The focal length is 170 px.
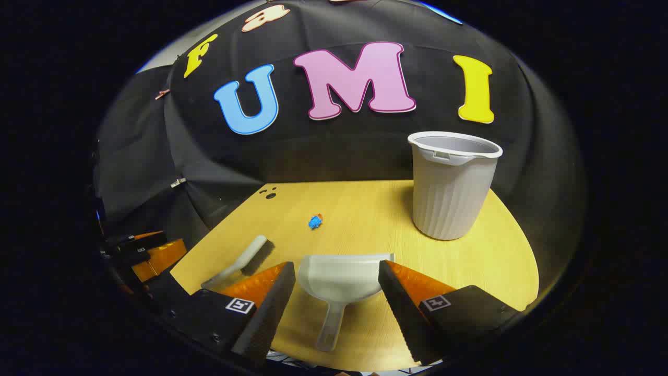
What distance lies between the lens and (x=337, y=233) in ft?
1.422

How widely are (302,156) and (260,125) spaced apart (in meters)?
0.239

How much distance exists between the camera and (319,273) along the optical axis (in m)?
0.314

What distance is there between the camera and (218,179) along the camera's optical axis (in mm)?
696

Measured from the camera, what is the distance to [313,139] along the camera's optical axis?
61.2cm

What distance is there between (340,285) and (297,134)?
58.9cm

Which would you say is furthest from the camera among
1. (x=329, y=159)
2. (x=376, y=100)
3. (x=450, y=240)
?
(x=329, y=159)

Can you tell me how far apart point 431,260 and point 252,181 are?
33.18 inches

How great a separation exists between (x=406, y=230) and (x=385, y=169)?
324 mm

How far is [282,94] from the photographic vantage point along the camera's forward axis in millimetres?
506

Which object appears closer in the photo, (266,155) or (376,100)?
(376,100)

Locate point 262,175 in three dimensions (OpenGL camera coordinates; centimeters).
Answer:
(-36.3, 9.3, -77.2)

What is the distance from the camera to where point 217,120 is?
0.574 m

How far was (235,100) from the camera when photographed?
50.9 cm

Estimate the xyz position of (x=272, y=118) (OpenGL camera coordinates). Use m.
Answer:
(-0.246, 0.327, -0.566)

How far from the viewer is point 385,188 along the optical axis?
607mm

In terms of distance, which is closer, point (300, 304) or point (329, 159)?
point (300, 304)

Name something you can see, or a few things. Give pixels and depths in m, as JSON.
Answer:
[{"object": "garbage bin", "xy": [451, 186], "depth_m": 0.259}, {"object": "dustpan", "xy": [342, 279], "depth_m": 0.294}]
